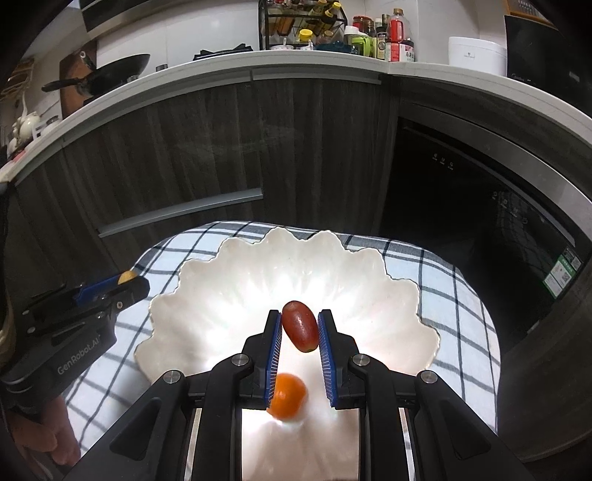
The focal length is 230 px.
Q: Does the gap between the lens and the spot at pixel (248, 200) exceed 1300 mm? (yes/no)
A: No
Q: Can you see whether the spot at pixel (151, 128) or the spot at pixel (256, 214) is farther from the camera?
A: spot at pixel (256, 214)
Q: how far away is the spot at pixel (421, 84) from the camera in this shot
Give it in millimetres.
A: 387
